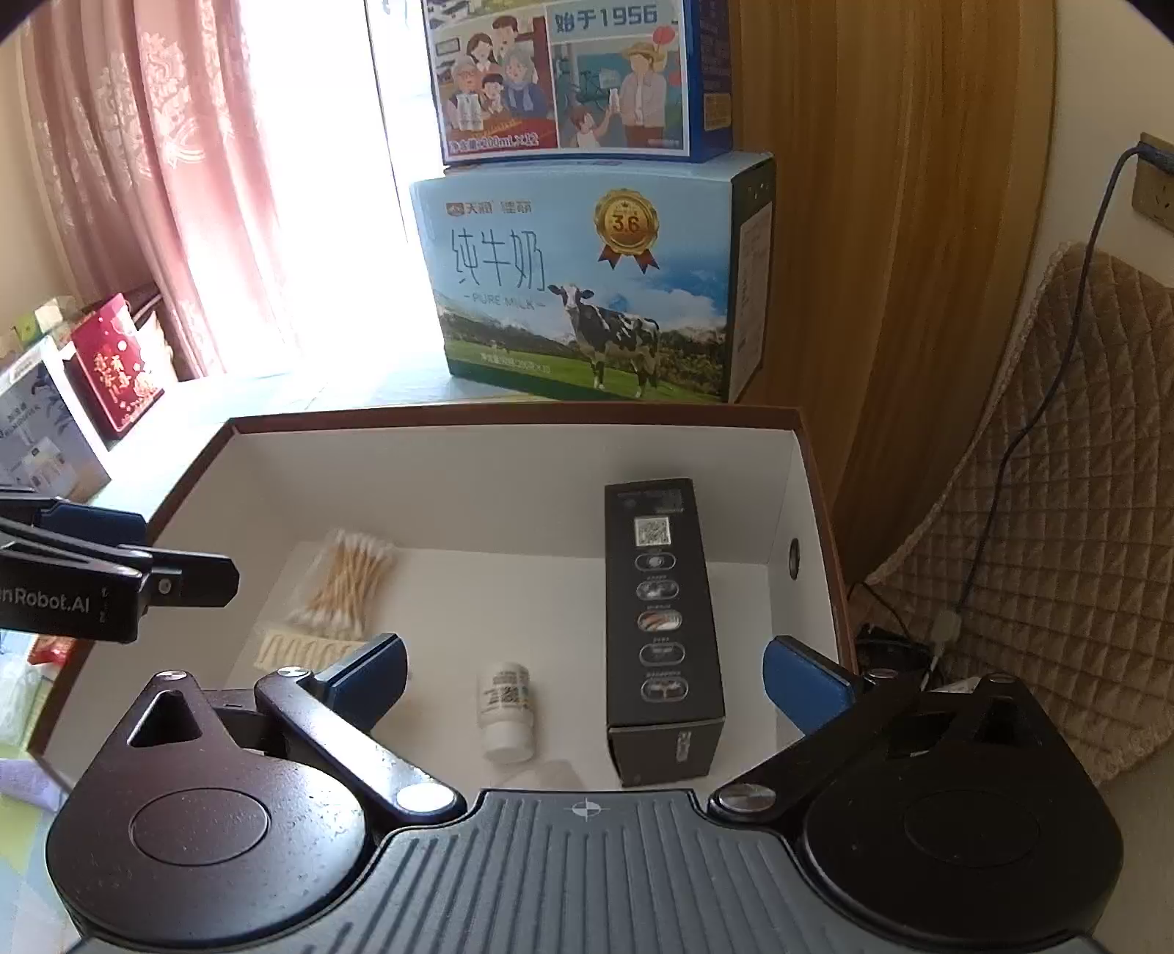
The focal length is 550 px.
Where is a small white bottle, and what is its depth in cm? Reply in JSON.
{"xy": [505, 708], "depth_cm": 25.6}
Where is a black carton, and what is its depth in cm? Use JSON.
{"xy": [660, 624], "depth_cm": 21.9}
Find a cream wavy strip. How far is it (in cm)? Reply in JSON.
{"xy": [301, 652], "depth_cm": 26.4}
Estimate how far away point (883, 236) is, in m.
0.467
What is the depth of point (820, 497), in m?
0.216
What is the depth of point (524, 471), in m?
0.299
